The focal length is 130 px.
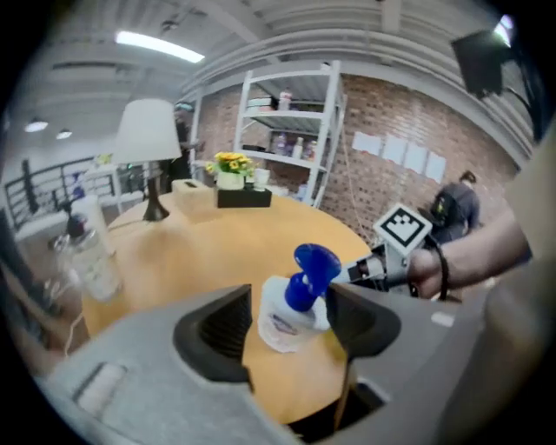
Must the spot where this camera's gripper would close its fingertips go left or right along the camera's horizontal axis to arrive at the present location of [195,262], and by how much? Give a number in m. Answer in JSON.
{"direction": "left", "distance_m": 0.200}

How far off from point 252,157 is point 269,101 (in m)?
1.003

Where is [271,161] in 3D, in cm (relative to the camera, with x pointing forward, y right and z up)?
(180.5, -18.1, 87.0)

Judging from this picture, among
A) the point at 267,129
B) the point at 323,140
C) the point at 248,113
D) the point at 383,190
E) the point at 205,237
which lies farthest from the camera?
the point at 267,129

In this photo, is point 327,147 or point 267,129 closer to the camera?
point 327,147

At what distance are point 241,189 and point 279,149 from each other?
83.2 centimetres

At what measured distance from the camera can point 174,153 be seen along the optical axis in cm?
29.0

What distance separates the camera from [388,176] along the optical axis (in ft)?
3.931

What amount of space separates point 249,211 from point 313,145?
0.943m

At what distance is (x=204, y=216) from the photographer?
0.426 m

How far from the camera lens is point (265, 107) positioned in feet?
3.429

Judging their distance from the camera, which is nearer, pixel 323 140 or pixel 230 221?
pixel 230 221

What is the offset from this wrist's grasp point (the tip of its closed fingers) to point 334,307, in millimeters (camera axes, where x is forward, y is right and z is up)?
(-12, 36, -22)

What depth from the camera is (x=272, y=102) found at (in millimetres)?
1032

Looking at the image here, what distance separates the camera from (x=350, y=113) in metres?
1.171

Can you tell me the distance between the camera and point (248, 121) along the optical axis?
1.706 meters

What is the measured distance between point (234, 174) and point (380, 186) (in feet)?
4.991

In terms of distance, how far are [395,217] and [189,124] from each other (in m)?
4.043

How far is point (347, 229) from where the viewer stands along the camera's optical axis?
2.016ft

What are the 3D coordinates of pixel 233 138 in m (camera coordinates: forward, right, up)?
(1.979, -0.883, 1.435)

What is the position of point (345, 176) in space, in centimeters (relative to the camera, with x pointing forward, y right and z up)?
(143.2, 73.0, 53.4)

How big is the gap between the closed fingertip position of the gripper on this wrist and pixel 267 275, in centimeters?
17.8

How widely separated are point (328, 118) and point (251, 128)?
1455 millimetres

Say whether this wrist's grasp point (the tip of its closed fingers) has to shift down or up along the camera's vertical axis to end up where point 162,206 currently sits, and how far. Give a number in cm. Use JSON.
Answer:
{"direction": "up", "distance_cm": 10.3}

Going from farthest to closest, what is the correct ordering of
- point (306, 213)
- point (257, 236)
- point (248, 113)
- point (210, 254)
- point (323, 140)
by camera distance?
1. point (248, 113)
2. point (323, 140)
3. point (306, 213)
4. point (257, 236)
5. point (210, 254)

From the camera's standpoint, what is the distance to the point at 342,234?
546 millimetres

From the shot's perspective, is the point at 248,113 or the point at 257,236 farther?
the point at 248,113
